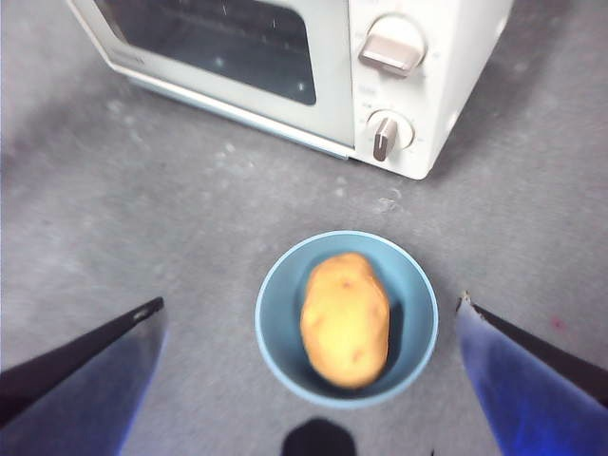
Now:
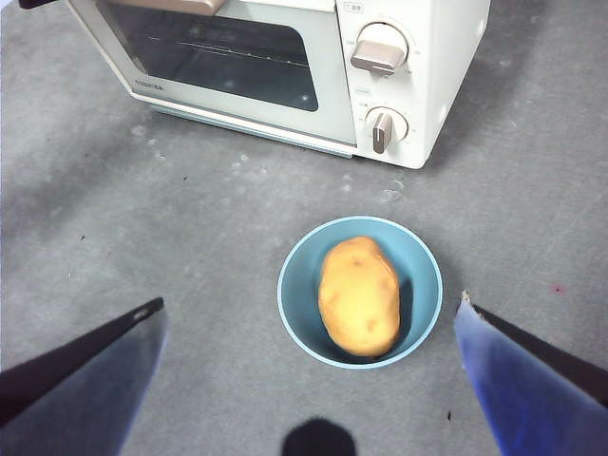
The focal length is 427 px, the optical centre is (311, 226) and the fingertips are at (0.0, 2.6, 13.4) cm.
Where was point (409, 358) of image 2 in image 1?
[395, 392]
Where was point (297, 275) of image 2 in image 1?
[279, 291]
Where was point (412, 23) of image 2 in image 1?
[434, 21]
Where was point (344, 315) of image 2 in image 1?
[327, 343]
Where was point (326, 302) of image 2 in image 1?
[309, 325]
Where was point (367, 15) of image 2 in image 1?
[381, 6]
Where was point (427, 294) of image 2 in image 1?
[419, 322]
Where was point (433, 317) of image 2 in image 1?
[425, 352]
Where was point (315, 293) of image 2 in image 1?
[298, 312]
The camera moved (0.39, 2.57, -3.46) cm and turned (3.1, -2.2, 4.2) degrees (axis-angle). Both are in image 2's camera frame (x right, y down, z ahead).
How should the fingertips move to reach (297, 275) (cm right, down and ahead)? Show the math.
In image 1: (279, 291)
Lens distortion: small
Corrected for the turn = (279, 291) rotated by (-3.1, 2.2, -4.2) degrees = (301, 316)
Shift in y = 316 - 275 = 41 px
Pixels from centre = 316 - 226 = 90 px
Depth = (focal length * move down - pixels from centre * move ahead) / shift = (427 * 2.57 - 90 * (-3.46)) / 41 = (1097.39 - (-311.4)) / 41 = 1408.79 / 41 = 34.4 cm
Right of the camera = (x - centre x) * depth / focal length = (297 - 311) * 34.4 / 427 = -1.1 cm
Down from the camera = (y - centre y) * depth / focal length = (275 - 226) * 34.4 / 427 = 3.9 cm
Offset = (right, down, depth) - fingertips = (-1.1, 3.9, 34.4) - (0.0, 2.6, 13.4) = (-1.1, 1.3, 21.0) cm
Between the fingers? no
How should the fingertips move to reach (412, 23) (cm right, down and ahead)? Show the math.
In image 1: (434, 21)
Lens distortion: small
Corrected for the turn = (434, 21) rotated by (-3.1, 2.2, -4.2) degrees = (434, 38)
Shift in x = 434 - 412 = 22 px
Pixels from centre = 434 - 311 = 123 px
Depth = (focal length * move right - pixels from centre * move ahead) / shift = (427 * 0.39 - 123 * (-3.46)) / 22 = (166.53 - (-425.58)) / 22 = 592.11 / 22 = 26.9 cm
Right of the camera = (x - centre x) * depth / focal length = (412 - 311) * 26.9 / 427 = 6.4 cm
Down from the camera = (y - centre y) * depth / focal length = (23 - 226) * 26.9 / 427 = -12.8 cm
Offset = (right, down, depth) - fingertips = (6.4, -12.8, 26.9) - (0.0, 2.6, 13.4) = (6.4, -15.4, 13.5) cm
Between the fingers? no
